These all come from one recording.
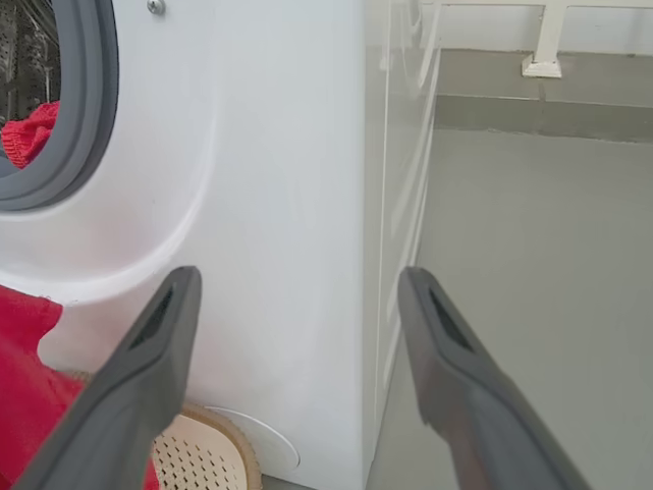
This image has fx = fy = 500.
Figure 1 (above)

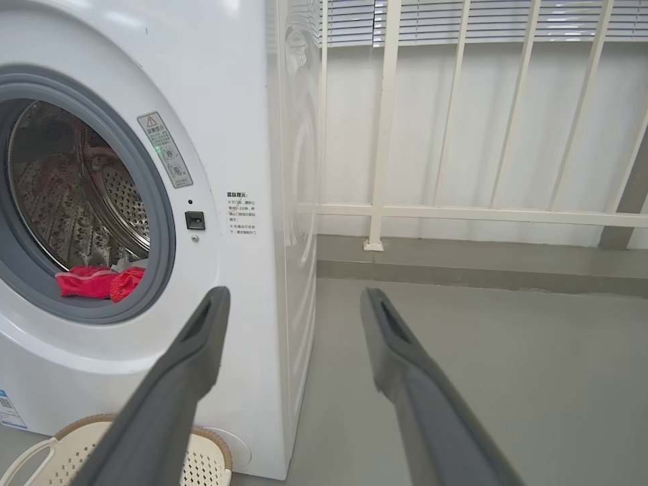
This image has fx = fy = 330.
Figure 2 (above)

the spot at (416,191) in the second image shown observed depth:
118.8 cm
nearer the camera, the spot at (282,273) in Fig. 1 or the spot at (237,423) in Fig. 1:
the spot at (282,273) in Fig. 1
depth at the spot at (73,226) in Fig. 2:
62.3 cm
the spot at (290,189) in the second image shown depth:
40.8 cm
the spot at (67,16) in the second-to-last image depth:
21.8 cm
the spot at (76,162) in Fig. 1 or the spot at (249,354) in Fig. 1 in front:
the spot at (76,162) in Fig. 1
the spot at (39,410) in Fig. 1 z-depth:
27.6 cm
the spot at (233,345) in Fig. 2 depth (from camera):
40.5 cm
